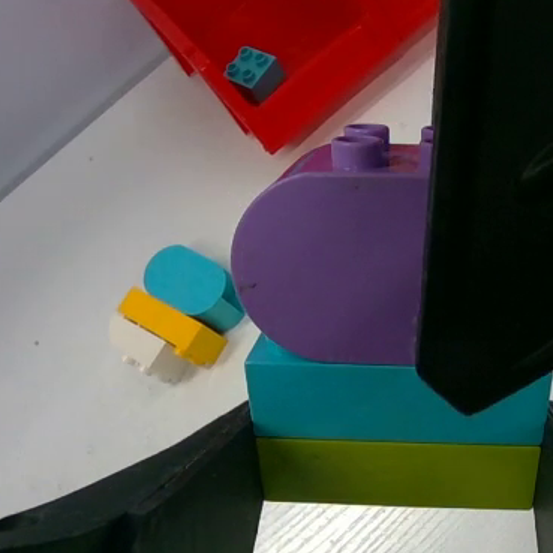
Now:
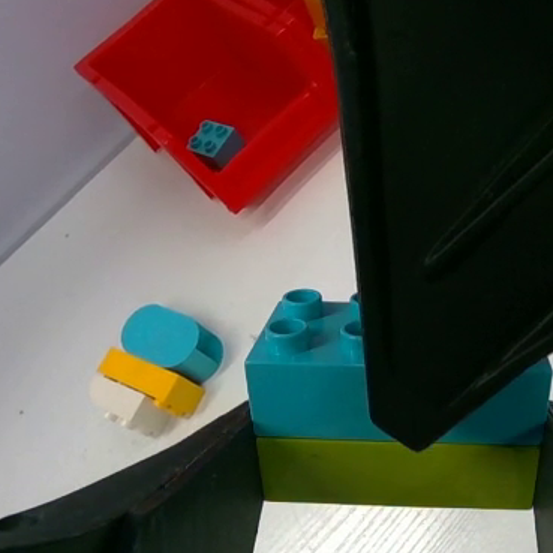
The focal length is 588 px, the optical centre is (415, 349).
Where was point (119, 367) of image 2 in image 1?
[140, 309]
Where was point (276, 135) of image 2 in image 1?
[322, 70]
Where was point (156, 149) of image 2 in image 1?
[190, 73]
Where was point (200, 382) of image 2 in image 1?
[222, 332]
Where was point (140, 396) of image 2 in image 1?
[160, 342]
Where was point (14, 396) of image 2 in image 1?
[30, 326]
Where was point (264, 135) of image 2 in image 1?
[309, 69]
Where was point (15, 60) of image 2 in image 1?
out of view
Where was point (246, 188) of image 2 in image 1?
[285, 126]
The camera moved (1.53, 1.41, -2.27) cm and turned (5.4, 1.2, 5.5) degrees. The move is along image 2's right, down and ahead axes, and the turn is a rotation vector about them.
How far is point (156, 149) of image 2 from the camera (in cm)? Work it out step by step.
Match in image 1: (190, 73)
Lens distortion: small
Without the rotation = (190, 73) rotated by (-5.4, -1.2, -5.5) degrees = (162, 158)
Disparity in y = 158 - 149 = 9 px, too small to triangulate
Depth ≈ 50.3 cm
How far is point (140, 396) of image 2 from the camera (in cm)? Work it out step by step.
Match in image 1: (160, 342)
Lens distortion: small
Without the rotation = (160, 342) rotated by (-5.4, -1.2, -5.5) degrees = (147, 423)
Disparity in y = 423 - 396 = 27 px
Pixels from centre = 423 - 349 = 74 px
Depth = (focal length * move down - pixels from centre * move ahead) / disparity = (588 * 1.41 - 74 * (-2.27)) / 27 = (829.08 - (-167.98)) / 27 = 997.06 / 27 = 36.9 cm
